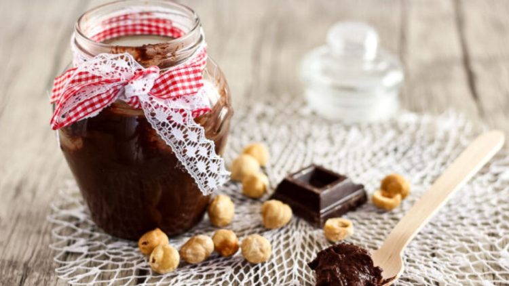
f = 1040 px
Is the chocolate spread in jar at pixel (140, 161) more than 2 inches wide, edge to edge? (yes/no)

yes

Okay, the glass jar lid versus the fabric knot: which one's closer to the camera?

the fabric knot

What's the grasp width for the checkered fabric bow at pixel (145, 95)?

3.3 inches

